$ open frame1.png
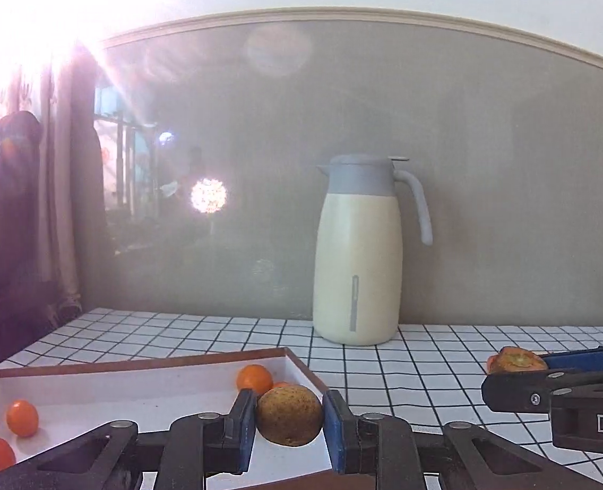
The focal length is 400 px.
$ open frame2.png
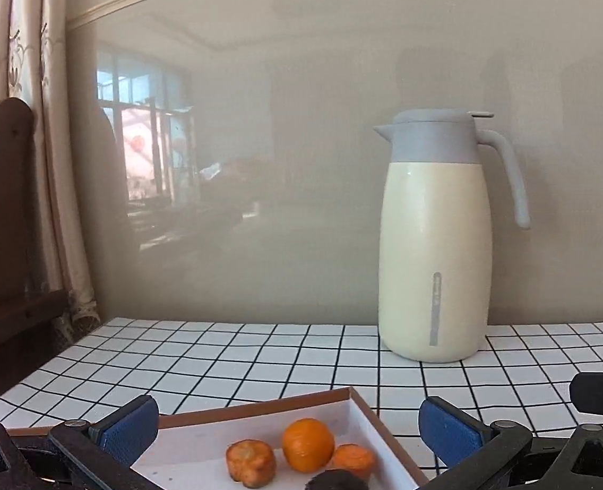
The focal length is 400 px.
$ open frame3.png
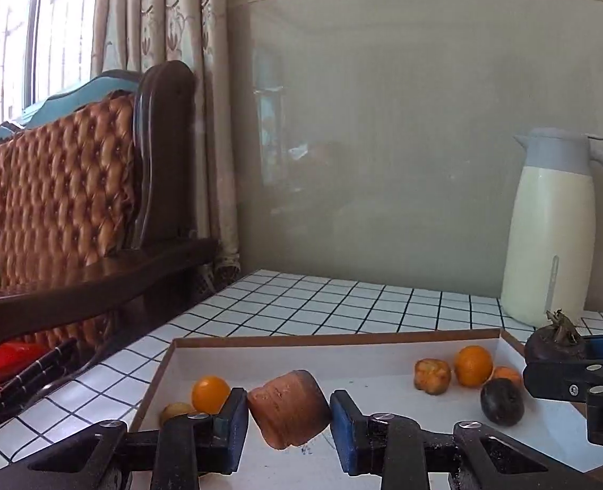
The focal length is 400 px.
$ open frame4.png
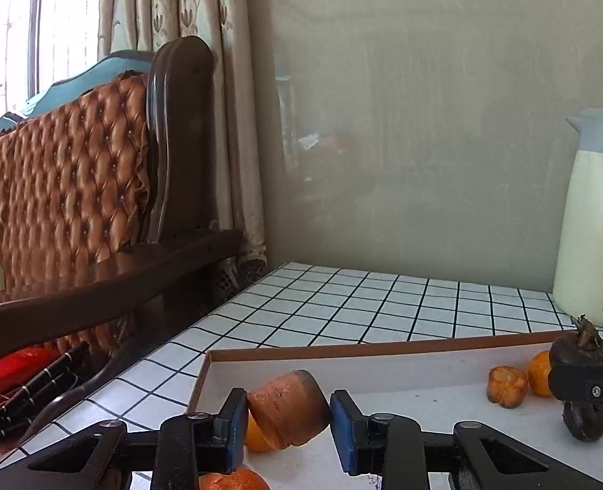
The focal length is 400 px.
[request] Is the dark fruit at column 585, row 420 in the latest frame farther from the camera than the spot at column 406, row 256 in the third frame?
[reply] no
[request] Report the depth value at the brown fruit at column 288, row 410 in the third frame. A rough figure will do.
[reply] 13 cm
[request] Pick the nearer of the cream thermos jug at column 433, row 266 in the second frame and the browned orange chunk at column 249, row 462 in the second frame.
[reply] the browned orange chunk
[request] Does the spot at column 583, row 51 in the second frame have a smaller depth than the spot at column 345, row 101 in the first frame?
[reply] yes
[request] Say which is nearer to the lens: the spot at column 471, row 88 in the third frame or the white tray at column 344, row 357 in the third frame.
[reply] the white tray at column 344, row 357 in the third frame
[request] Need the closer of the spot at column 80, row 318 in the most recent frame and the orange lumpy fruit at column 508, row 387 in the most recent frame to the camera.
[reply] the orange lumpy fruit at column 508, row 387 in the most recent frame
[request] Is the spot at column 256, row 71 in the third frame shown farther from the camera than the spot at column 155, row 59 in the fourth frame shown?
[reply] yes
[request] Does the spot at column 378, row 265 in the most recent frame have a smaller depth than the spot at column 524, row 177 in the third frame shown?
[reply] no
